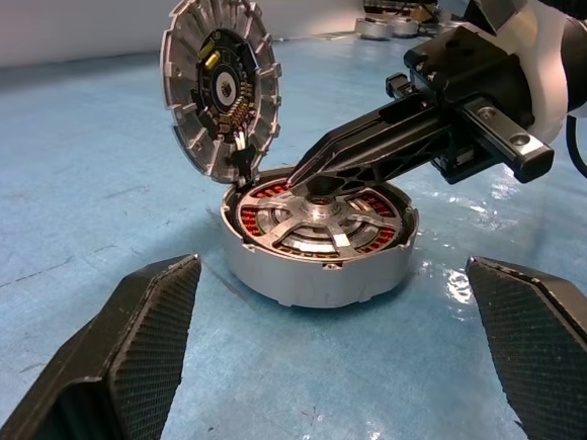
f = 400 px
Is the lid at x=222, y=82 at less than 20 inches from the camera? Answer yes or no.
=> yes
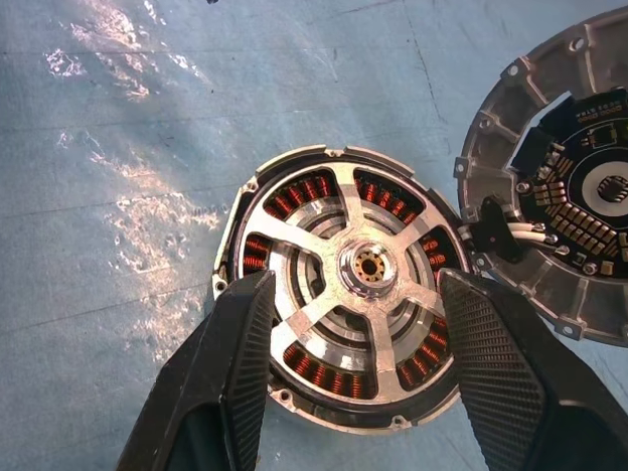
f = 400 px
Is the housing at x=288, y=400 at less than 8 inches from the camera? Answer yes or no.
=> yes
